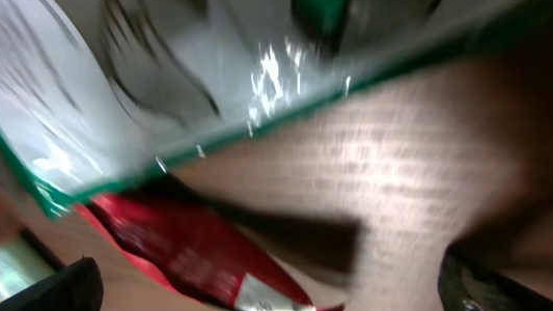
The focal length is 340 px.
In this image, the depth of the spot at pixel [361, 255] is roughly 11cm.
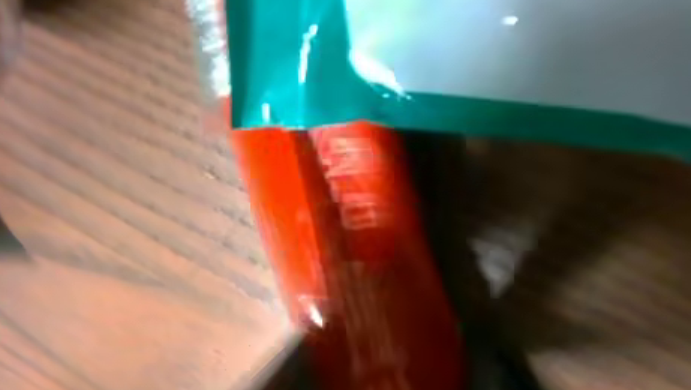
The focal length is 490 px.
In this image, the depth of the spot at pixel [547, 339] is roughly 9cm.
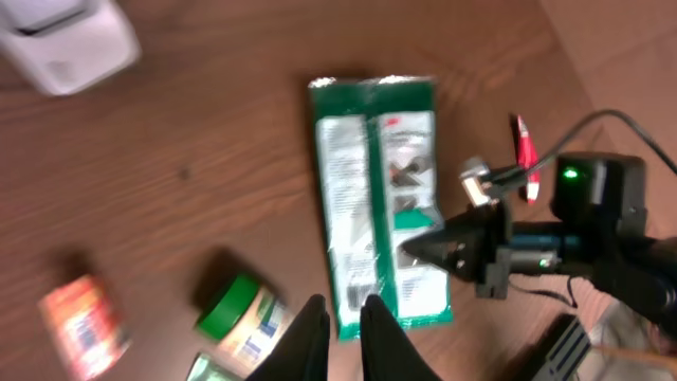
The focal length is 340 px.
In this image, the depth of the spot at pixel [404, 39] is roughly 53cm.
